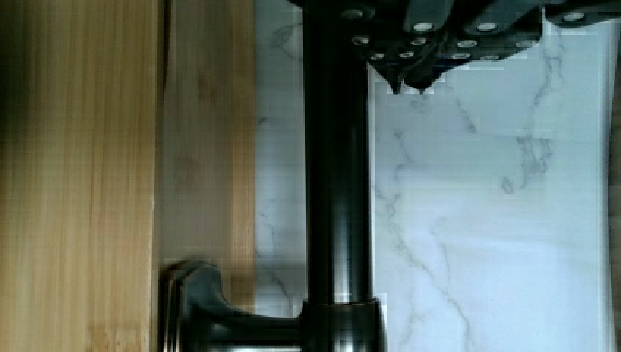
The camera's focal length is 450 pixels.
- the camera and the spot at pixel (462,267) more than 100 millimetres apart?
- yes
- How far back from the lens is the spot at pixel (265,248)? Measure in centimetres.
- The depth is 23.3 centimetres.
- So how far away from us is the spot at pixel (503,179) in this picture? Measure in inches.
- I'd estimate 9.3 inches.
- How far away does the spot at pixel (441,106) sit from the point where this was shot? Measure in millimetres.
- Somewhere near 242 millimetres.
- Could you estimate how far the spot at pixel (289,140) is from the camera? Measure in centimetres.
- Maybe 24.0 centimetres.
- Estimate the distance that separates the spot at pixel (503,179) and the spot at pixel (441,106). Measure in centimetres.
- Approximately 5.0 centimetres.
